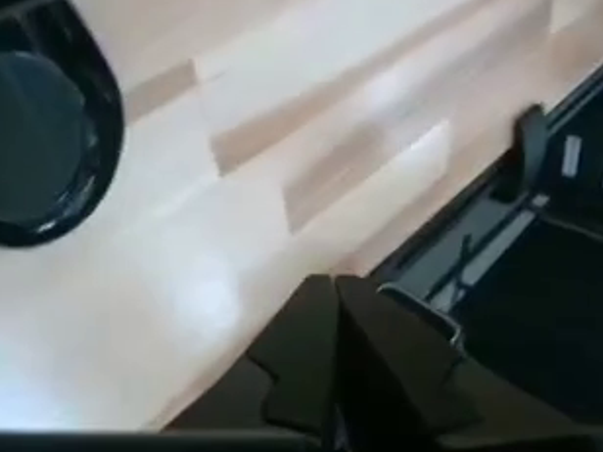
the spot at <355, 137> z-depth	0.260 m
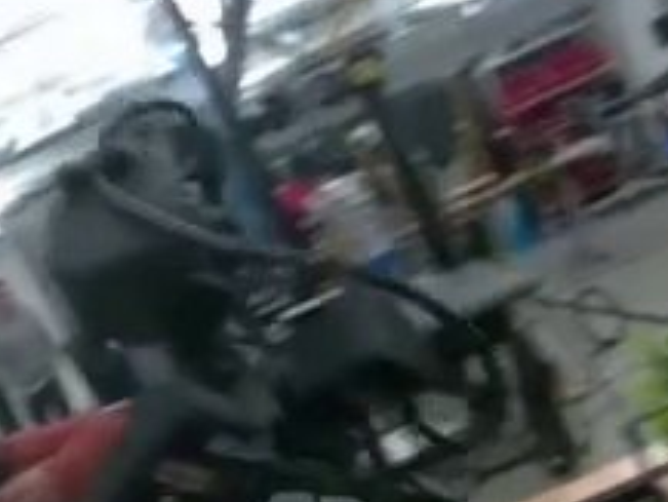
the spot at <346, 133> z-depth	1.786 m
